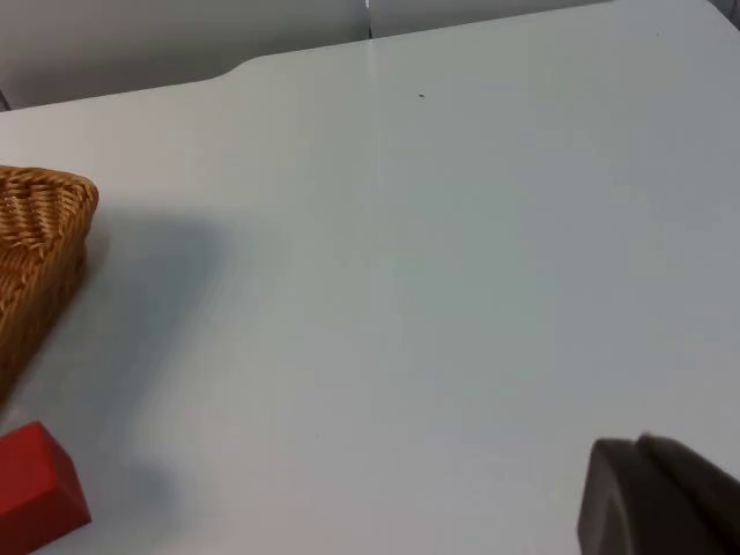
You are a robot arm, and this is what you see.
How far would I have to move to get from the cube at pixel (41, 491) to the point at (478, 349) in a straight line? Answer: About 26.7 centimetres.
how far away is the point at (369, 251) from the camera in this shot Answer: About 53.2 centimetres.
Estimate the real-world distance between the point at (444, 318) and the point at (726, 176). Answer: About 25.5 centimetres.
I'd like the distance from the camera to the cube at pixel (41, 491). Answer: About 37.1 centimetres.
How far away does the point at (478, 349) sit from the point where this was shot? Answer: About 46.0 centimetres.
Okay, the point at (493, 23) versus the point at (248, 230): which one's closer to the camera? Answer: The point at (248, 230).
